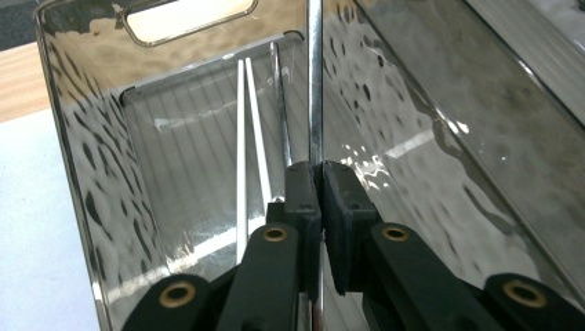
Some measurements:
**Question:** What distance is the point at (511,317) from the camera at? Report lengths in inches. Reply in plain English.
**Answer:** Depth: 2.0in.

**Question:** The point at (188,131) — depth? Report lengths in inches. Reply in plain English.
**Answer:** Estimated at 8.2in.

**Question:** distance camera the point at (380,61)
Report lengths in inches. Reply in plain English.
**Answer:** Around 6.1in.

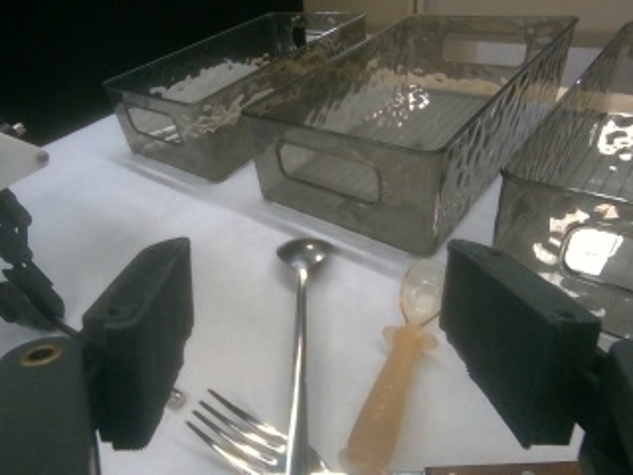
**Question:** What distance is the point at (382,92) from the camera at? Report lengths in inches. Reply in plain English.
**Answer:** Depth: 18.1in.

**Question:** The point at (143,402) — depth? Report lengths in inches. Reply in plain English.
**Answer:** Estimated at 2.7in.

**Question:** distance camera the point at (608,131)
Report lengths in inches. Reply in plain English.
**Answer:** Around 14.9in.

